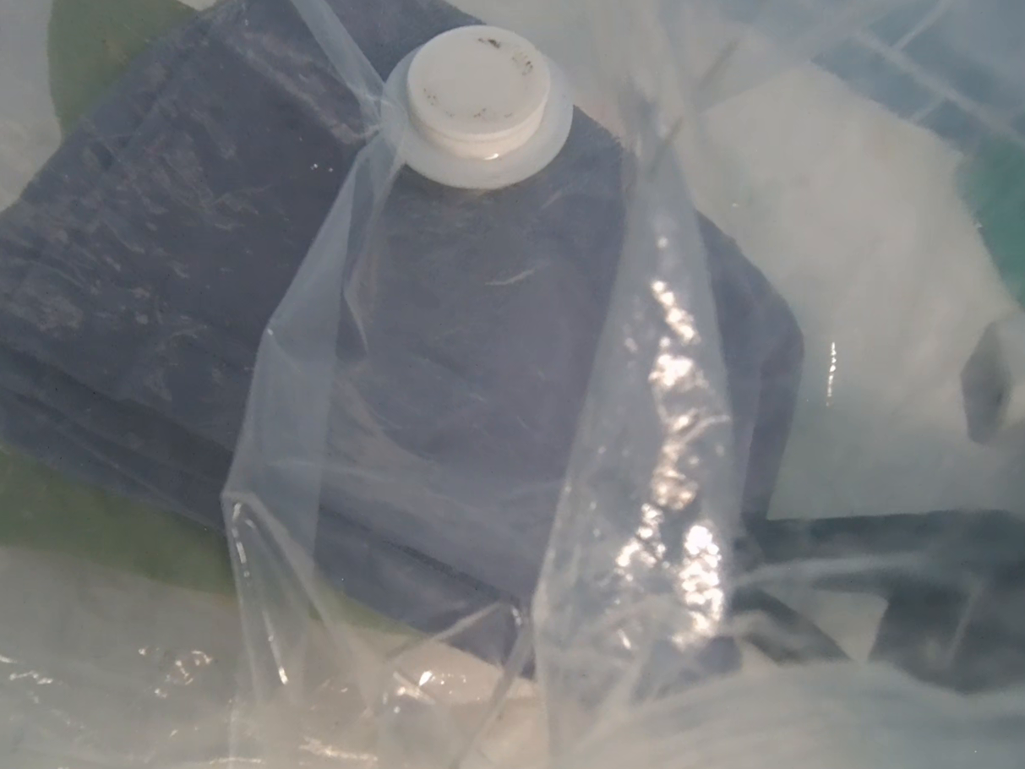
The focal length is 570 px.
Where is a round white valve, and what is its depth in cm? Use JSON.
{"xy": [508, 137], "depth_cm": 16.5}
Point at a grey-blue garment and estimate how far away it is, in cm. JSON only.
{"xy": [107, 302], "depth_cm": 16.5}
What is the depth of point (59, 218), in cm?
16.6
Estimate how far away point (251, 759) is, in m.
0.155
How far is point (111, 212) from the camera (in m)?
0.170
